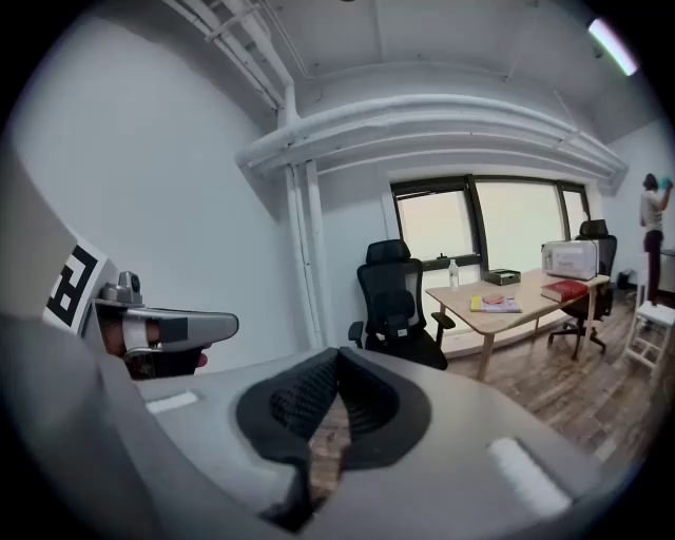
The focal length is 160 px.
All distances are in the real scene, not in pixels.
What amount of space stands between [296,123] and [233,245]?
953 millimetres

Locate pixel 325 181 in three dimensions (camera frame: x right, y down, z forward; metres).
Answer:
(-0.127, -0.826, 1.403)

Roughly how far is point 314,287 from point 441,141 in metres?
1.77

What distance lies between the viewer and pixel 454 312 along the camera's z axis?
0.76 metres

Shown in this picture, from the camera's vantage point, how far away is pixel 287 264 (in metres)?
1.64

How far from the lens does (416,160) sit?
1190 millimetres

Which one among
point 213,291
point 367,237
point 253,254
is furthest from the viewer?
point 367,237

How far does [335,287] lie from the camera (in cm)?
148.5

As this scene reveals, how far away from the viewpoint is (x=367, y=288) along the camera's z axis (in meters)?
1.28

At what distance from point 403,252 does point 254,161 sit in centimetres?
147.4

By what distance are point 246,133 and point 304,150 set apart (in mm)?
652

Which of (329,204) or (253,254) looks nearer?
(253,254)

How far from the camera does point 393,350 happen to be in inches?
40.16

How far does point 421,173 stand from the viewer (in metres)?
1.30

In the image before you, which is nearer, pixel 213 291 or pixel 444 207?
pixel 213 291

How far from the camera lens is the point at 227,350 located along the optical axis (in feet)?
2.76

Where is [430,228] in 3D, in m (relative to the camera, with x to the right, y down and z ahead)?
(0.971, -0.428, 1.522)

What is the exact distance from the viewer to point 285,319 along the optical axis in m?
1.49

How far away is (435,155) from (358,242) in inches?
42.97

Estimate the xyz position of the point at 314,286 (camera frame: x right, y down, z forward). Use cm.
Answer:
(-19.7, 14.5, 130.0)

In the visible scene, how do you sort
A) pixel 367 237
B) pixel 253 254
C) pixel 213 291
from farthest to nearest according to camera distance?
pixel 367 237
pixel 253 254
pixel 213 291

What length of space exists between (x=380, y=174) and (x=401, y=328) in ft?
4.27

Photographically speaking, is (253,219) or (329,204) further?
(329,204)
